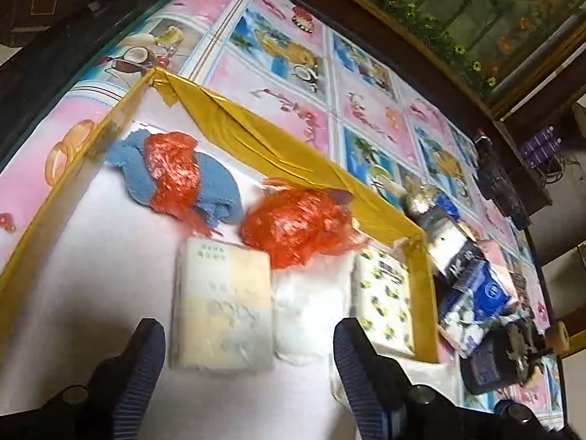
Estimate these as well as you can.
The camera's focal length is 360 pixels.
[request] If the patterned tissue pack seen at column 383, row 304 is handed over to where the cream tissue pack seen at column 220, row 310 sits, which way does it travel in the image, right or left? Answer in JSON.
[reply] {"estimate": "left"}
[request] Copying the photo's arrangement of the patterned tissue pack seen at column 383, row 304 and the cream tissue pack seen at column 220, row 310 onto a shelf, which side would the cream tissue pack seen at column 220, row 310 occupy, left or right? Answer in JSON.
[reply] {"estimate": "left"}
